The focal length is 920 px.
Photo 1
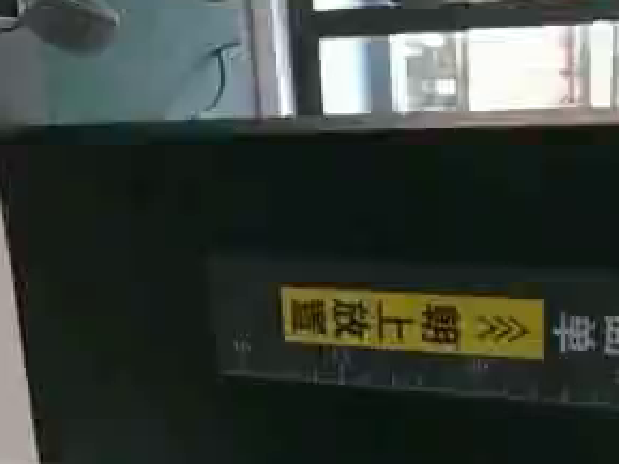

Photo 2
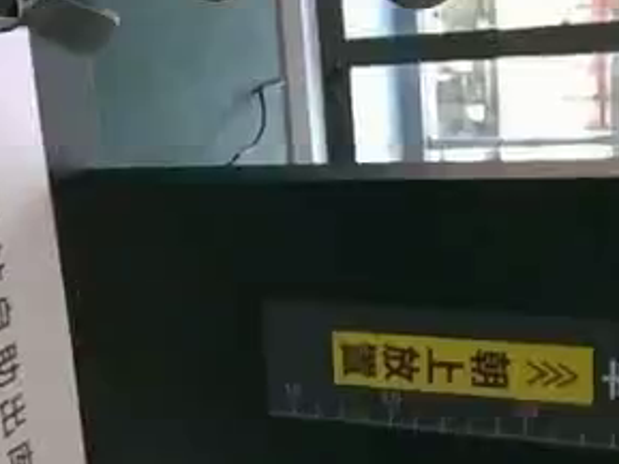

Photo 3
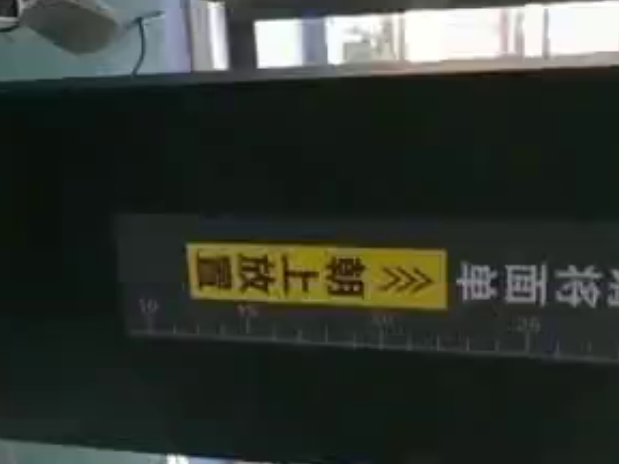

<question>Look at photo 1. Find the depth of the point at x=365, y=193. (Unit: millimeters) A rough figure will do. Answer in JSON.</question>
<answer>{"value_mm": 276}</answer>
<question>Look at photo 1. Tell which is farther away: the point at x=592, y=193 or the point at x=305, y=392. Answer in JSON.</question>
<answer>{"value": "point at x=305, y=392"}</answer>
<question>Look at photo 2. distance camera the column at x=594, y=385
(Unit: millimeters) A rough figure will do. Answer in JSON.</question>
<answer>{"value_mm": 277}</answer>
